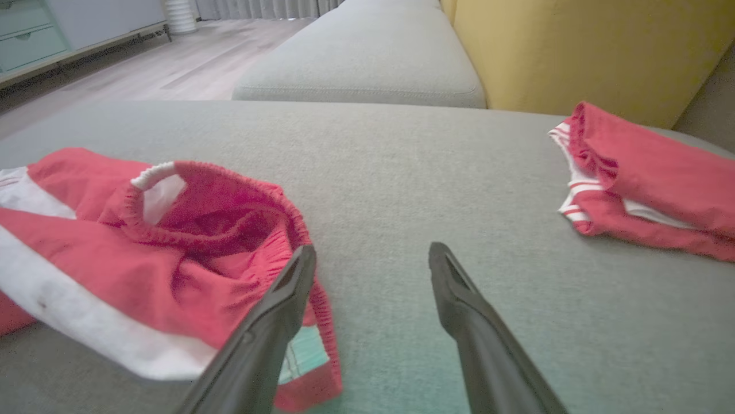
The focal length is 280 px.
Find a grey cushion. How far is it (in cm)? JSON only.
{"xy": [402, 176], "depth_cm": 25.1}
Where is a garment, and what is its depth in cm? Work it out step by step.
Position in the image: (146, 250)
Edge pixels: (136, 373), (160, 165)
Size in the image = sqrt((160 - 136)**2 + (373 - 165)**2) = 209 px
Physical size ~ 9.4 cm
Distance = focal length * physical size / size in the image = 280 * 9.4 / 209 = 12.6 cm
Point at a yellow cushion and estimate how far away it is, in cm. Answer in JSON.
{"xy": [623, 55], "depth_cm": 40.8}
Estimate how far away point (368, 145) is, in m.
0.291
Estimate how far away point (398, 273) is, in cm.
18.4
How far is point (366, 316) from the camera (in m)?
0.167
